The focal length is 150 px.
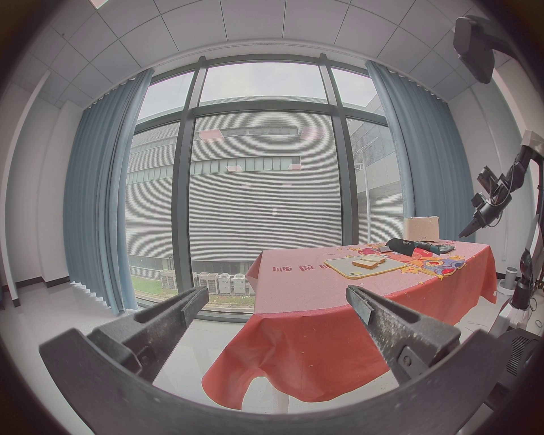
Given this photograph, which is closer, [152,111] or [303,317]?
[303,317]

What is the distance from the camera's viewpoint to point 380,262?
17.00 inches

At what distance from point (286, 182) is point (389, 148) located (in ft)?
4.051

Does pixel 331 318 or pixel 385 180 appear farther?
pixel 385 180

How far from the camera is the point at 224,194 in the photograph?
1.243m

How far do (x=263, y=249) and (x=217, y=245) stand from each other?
41.4 cm

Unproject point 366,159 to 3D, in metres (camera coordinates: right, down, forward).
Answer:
(0.942, -0.575, 1.243)

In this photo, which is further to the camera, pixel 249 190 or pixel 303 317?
pixel 249 190

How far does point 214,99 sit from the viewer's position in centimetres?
124.5

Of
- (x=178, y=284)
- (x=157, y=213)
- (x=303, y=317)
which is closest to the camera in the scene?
(x=303, y=317)

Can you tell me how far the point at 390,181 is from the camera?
4.059 feet

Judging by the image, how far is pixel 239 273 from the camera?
48.97 inches

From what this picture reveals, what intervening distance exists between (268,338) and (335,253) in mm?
531

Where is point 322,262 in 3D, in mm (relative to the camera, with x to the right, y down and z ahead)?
(196, 176, 536)

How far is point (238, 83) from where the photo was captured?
1.248 metres

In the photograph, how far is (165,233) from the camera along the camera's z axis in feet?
3.877

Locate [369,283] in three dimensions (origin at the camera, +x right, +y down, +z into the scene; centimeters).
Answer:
(25.1, 17.0, 31.4)

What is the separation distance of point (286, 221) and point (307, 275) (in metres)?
0.844

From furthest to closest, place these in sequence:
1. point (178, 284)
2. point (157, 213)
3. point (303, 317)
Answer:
point (157, 213) → point (178, 284) → point (303, 317)

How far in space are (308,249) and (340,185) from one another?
0.765 meters

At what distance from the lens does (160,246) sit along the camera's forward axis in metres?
1.182

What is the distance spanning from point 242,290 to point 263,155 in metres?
1.231

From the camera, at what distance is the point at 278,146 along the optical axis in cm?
125.2
